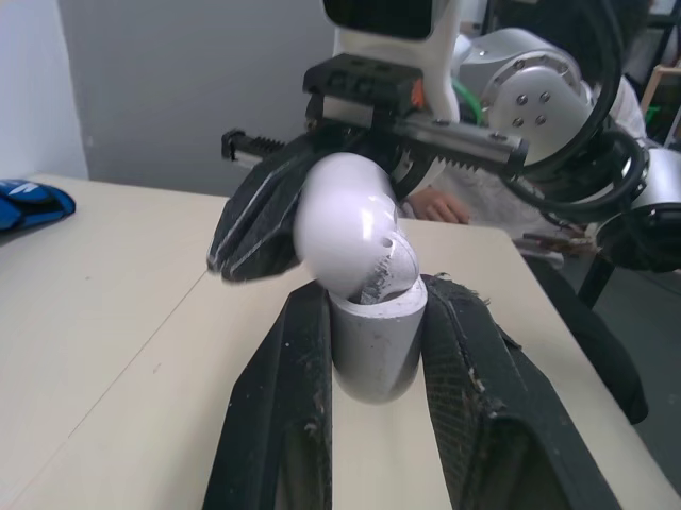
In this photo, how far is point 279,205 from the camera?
0.307 ft

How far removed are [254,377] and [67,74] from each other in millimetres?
875

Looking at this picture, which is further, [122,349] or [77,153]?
[77,153]

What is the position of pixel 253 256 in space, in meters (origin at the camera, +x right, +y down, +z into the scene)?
(-0.019, 0.000, 0.089)

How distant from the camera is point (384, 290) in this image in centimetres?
7.8

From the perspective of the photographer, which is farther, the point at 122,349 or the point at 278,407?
the point at 122,349

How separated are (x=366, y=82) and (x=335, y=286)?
0.081 m

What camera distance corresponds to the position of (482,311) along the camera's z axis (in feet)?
0.246

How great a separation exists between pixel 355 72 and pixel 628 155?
17.1 centimetres

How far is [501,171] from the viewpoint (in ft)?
0.417

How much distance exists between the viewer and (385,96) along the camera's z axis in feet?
0.431

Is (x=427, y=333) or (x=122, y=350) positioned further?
(x=122, y=350)

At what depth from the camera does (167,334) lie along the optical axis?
33.6 centimetres

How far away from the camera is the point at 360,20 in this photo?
0.131m

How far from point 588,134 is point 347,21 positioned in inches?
5.70

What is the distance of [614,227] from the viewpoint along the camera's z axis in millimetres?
239

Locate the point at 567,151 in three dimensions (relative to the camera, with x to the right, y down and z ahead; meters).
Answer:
(0.116, -0.053, 0.214)

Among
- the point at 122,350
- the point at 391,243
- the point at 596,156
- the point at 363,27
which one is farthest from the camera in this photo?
the point at 122,350

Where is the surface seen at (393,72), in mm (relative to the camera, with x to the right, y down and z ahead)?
(17, -60, 136)

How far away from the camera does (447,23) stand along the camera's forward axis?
13.3cm

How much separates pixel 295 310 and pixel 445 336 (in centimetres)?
2.7

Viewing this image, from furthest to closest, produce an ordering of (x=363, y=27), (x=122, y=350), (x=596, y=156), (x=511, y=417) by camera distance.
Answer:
1. (x=122, y=350)
2. (x=596, y=156)
3. (x=363, y=27)
4. (x=511, y=417)
